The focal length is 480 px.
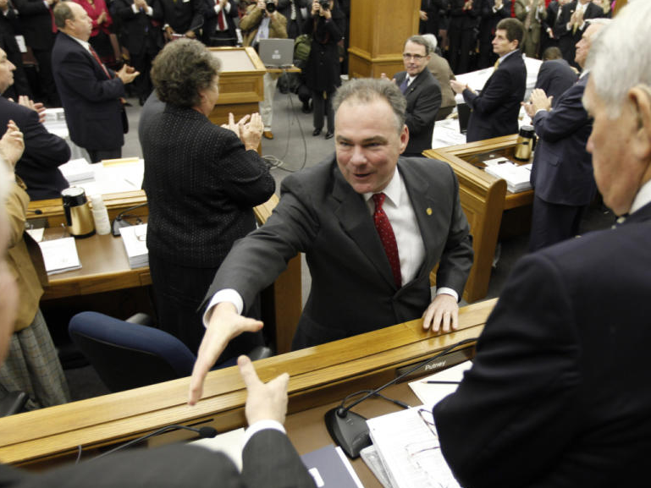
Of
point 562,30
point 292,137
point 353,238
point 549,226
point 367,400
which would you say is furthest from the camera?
point 562,30

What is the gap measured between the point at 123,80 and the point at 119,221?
173cm

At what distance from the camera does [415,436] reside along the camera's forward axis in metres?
1.18

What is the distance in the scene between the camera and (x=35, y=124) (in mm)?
2582

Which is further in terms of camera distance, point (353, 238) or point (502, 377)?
point (353, 238)

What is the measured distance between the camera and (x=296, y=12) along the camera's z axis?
23.7ft

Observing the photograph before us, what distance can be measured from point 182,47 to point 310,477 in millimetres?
1889

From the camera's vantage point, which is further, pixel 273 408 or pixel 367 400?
pixel 367 400

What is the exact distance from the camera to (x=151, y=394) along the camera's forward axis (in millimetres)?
1222

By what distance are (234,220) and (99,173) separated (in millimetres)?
1537

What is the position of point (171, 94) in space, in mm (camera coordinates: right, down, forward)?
(-655, -635, 2025)

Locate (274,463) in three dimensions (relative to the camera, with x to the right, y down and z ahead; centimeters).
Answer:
(-8, 35, 75)

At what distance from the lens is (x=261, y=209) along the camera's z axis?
2.59 metres

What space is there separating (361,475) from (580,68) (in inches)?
190

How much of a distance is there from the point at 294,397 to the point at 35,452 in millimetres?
608

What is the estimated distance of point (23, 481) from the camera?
442 millimetres

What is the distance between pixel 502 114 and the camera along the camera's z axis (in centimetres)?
390

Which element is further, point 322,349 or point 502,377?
point 322,349

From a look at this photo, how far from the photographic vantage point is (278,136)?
20.7ft

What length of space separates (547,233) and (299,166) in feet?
9.35

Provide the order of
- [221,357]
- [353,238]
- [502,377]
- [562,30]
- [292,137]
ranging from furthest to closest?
[562,30] > [292,137] > [221,357] > [353,238] > [502,377]

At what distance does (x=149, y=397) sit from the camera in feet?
3.98

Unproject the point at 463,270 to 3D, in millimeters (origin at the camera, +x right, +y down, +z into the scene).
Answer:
(510, 97, 1781)
